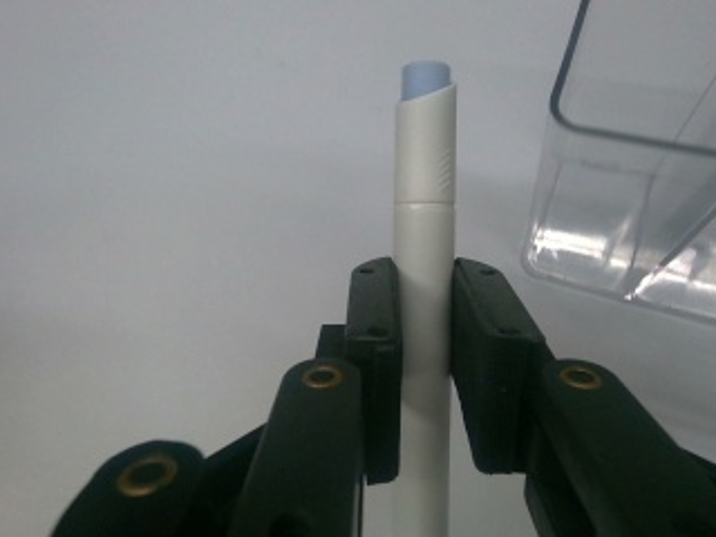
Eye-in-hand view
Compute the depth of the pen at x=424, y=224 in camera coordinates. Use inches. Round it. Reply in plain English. From the viewpoint of this photo, the pen at x=424, y=224 is 3 inches away.
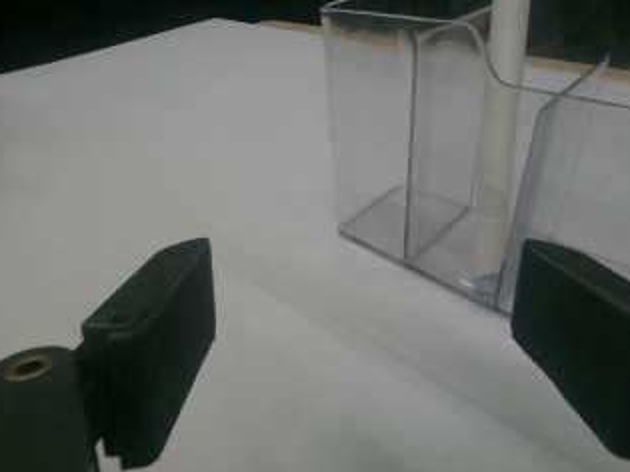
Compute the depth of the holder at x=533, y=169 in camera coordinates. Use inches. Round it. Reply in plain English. From the viewpoint of this photo, the holder at x=533, y=169 is 5 inches away.
